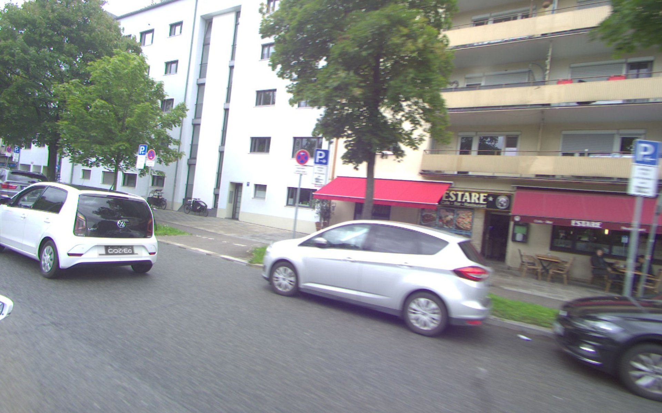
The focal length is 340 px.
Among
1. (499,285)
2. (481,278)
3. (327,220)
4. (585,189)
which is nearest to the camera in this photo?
(481,278)

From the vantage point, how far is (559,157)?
42.6ft

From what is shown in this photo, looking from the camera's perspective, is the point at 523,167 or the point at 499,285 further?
the point at 523,167

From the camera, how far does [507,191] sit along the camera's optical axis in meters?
14.2

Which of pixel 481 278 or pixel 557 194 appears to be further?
pixel 557 194

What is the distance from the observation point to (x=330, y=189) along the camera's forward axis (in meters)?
16.4

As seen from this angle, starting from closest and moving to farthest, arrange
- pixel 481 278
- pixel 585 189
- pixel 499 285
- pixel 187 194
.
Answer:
pixel 481 278, pixel 499 285, pixel 585 189, pixel 187 194

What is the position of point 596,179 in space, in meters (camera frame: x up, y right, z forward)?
(1.28, 9.66, 12.45)

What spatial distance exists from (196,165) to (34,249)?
20.2m

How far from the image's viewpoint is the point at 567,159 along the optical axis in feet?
42.1

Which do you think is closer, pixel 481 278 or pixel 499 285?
pixel 481 278

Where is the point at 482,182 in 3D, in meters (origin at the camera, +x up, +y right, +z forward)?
(1.36, 6.47, 14.67)

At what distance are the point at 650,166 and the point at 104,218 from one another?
912cm

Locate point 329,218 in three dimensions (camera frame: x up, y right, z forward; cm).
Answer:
(-15, -17, 1829)

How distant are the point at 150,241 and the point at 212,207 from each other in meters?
18.6

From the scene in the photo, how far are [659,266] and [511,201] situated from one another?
199 inches

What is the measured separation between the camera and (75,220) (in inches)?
200

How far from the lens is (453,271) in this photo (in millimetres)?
4971

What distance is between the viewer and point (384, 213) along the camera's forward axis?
55.6 ft

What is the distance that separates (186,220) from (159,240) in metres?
13.6

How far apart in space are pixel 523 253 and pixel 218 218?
56.0 feet

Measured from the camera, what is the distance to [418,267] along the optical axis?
519 centimetres

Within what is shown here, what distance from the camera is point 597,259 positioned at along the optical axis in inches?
479
